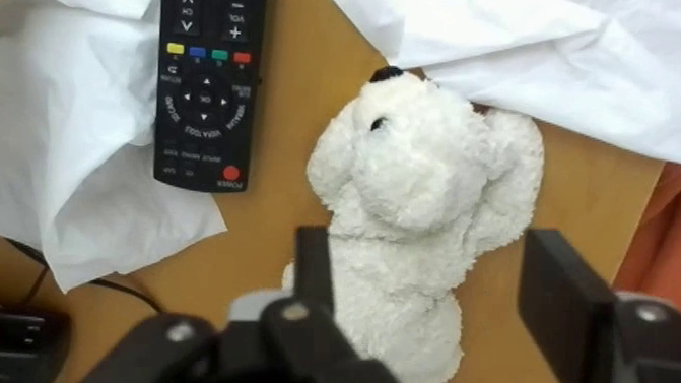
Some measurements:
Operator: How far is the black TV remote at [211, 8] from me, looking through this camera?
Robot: ~346 mm
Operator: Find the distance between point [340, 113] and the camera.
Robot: ~376 mm
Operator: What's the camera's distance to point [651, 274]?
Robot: ~641 mm
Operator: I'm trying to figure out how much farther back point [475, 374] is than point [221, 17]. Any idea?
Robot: ~123 mm
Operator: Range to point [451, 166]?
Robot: ~330 mm
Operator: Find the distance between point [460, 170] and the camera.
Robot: ~333 mm
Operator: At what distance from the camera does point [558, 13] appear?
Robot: ~353 mm
